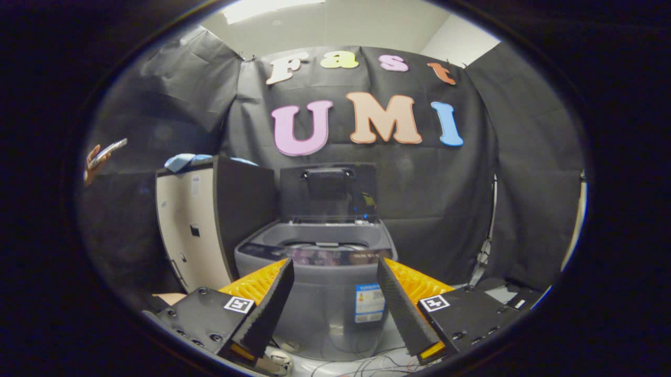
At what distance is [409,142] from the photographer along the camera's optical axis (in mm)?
734

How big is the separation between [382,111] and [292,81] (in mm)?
570

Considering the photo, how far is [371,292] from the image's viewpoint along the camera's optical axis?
311mm

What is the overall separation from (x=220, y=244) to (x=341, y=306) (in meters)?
0.337

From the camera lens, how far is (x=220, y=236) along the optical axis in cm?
32.0

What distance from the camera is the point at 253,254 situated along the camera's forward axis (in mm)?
348

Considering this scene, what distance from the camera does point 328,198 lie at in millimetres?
764

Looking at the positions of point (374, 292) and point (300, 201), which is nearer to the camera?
point (374, 292)

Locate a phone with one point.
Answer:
(110, 148)

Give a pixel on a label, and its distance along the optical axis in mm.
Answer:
(369, 302), 311 mm

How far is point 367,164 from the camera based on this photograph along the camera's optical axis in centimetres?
75.3

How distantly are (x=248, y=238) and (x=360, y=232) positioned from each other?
406 millimetres

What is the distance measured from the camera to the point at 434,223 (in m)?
0.740

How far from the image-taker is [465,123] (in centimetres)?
70.4

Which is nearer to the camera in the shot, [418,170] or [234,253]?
[234,253]

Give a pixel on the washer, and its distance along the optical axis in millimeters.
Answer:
(320,293), 307 millimeters

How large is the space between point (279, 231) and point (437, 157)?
822 millimetres

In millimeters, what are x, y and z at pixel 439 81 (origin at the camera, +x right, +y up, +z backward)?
(639, 817, -706)

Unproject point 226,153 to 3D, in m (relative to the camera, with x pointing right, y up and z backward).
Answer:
(-0.623, 0.238, -0.745)

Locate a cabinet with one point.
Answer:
[191,230]

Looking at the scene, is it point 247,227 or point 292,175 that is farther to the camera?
point 292,175
